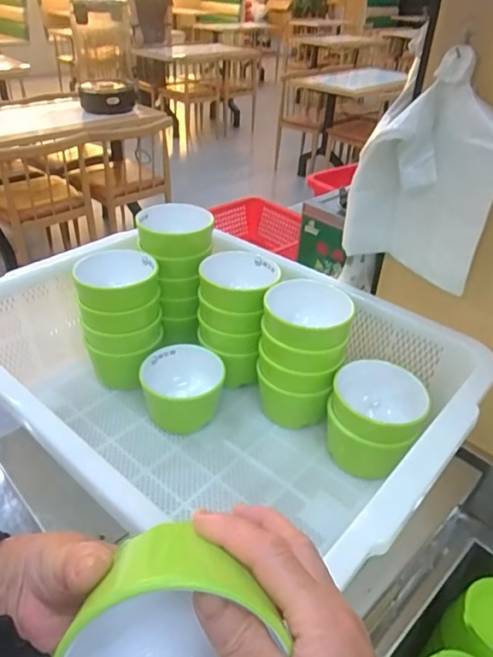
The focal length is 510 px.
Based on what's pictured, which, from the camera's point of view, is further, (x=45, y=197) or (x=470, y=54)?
(x=45, y=197)

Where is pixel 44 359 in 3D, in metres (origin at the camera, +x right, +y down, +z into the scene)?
(-0.289, 0.044, 0.721)

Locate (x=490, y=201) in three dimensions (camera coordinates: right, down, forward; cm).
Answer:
(24.3, -12.7, 50.9)

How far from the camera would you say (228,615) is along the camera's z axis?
0.229 meters

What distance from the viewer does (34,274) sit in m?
0.690

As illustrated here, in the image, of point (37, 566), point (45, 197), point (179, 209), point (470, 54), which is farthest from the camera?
point (45, 197)

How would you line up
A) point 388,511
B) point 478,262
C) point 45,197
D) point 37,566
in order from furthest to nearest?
point 45,197
point 478,262
point 388,511
point 37,566

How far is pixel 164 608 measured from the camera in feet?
0.937

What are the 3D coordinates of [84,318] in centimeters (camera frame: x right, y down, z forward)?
(-21.3, -1.4, 66.0)

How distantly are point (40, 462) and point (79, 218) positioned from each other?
1972 mm

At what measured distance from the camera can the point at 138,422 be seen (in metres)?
0.677

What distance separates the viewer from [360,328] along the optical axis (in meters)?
0.669

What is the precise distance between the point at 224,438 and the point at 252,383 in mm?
105

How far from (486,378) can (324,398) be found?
0.612 feet

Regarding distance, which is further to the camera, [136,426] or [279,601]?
[136,426]

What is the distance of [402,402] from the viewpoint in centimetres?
61.9

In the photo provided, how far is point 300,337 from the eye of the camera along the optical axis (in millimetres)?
596

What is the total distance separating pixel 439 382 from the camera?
24.03 inches

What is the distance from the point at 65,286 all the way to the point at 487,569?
2.186 feet

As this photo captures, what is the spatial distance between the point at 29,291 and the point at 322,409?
0.420m

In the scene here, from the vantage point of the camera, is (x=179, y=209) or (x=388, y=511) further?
(x=179, y=209)

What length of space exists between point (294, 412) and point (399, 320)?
17.6 cm

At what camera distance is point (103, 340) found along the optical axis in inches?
26.51
